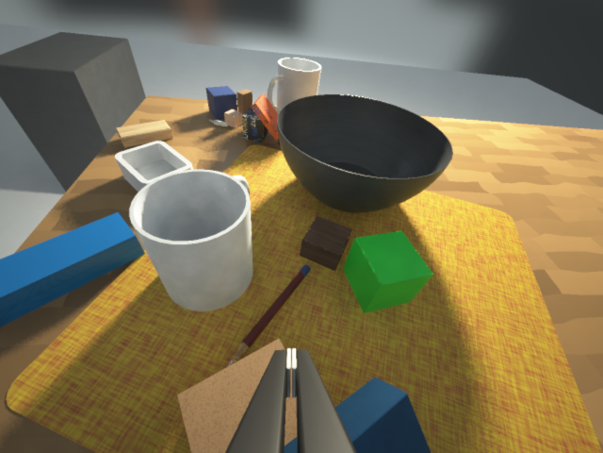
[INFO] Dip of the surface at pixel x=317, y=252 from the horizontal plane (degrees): 89
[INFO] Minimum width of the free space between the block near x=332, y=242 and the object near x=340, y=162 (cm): 2.6
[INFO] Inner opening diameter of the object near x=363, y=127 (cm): 23.5
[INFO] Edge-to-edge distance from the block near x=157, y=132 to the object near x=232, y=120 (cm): 10.7
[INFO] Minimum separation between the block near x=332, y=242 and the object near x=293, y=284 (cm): 1.3
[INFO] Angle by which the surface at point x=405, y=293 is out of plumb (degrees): 0
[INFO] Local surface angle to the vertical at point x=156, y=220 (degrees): 0
